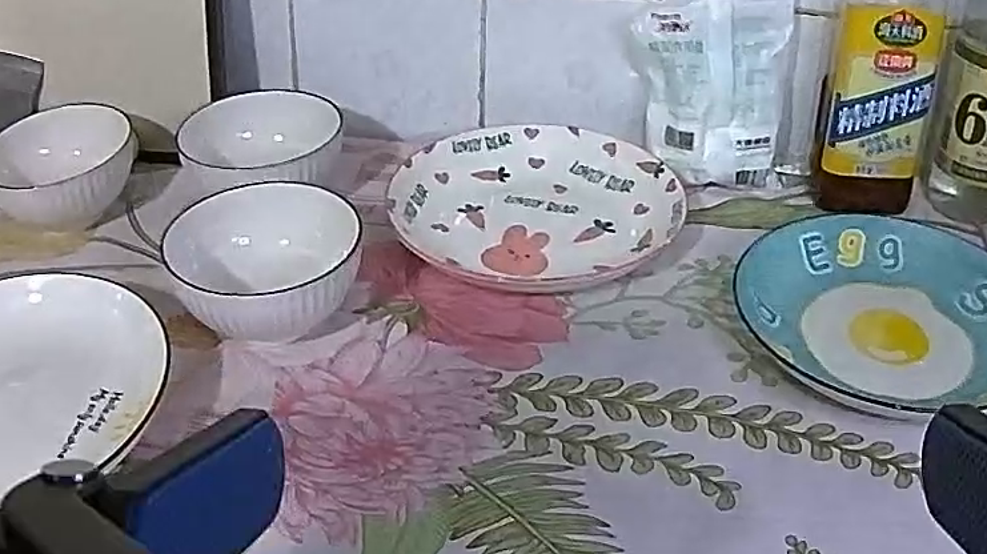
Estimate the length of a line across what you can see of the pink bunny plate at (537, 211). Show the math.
Actual size ≈ 20.0 cm
Edges: (388, 207), (687, 207)
Apparent size = 687 − 388 = 299 px
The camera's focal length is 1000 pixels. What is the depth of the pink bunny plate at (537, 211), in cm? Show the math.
Distance = focal length × actual size / apparent size = 1000 × 20.0 / 299 = 66.9 cm
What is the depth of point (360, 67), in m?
0.753
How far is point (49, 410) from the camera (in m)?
0.486
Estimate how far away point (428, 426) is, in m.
0.509
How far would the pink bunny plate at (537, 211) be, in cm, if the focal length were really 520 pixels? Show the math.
Distance = focal length × actual size / apparent size = 520 × 20.0 / 299 = 34.8 cm
